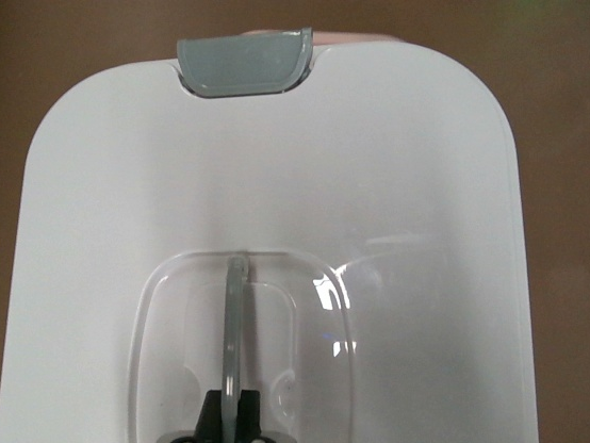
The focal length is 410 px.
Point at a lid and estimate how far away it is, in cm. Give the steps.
Pixel: (393, 213)
Endpoints: (14, 264), (527, 279)
Size in pixels = √((527 - 14)² + (279 - 264)²) = 513 px
Real size ≈ 23.1 cm
Depth = focal length · real size / size in pixels = 410 · 23.1 / 513 = 18.5 cm
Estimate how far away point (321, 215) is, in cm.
19.0
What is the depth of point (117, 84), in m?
0.21
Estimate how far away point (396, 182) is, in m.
0.19
